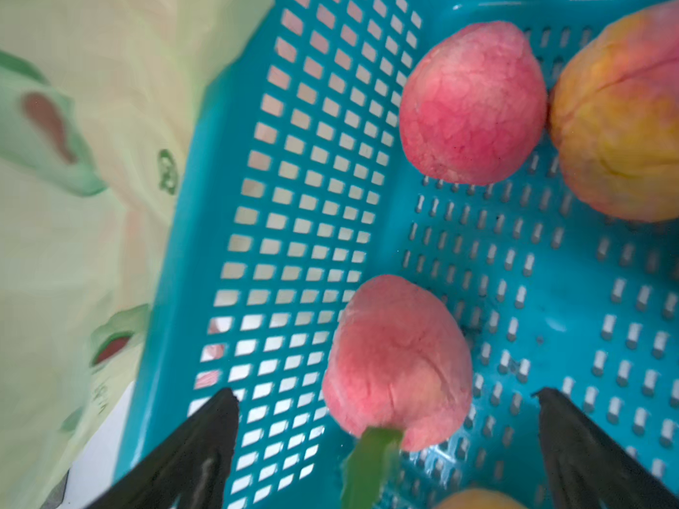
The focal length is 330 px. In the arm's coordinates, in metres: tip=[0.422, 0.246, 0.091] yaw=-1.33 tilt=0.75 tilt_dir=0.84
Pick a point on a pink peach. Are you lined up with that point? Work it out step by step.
Pink peach: at (397, 361)
Where the gripper would land if lowered vertically: (423, 376)
Gap right in the image ≈ -0.008 m
Gap up in the image ≈ 0.005 m
Image right, in the arm's axes = (cos(yaw), sin(yaw)) = (cos(-1.33), sin(-1.33)) = (0.238, -0.971)
Image up, in the arm's axes = (-sin(yaw), cos(yaw)) = (0.971, 0.238)
Move = gap right × image right + gap up × image up = -0.008 × (0.238, -0.971) + 0.005 × (0.971, 0.238) = (0.003, 0.009) m
Target = tip + move = (0.422, 0.246) + (0.003, 0.009) = (0.425, 0.255) m
Distance to move = √(0.003² + 0.009²) = 0.009 m
Lined up (within 0.02 m)? 0.009 < 0.02, so yes
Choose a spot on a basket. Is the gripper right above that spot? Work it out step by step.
Basket: at (316, 183)
Where the gripper would land if lowered vertically: (423, 376)
Gap right in the image ≈ -0.051 m
Gap up in the image ≈ 0.074 m
Image right, in the arm's axes = (cos(yaw), sin(yaw)) = (cos(-1.33), sin(-1.33)) = (0.238, -0.971)
Image up, in the arm's axes = (-sin(yaw), cos(yaw)) = (0.971, 0.238)
Move = gap right × image right + gap up × image up = -0.051 × (0.238, -0.971) + 0.074 × (0.971, 0.238) = (0.060, 0.067) m
Target = tip + move = (0.422, 0.246) + (0.060, 0.067) = (0.482, 0.313) m
Distance to move = √(0.060² + 0.067²) = 0.090 m
Lined up (within 0.02 m)? 0.090 ≥ 0.02, so no
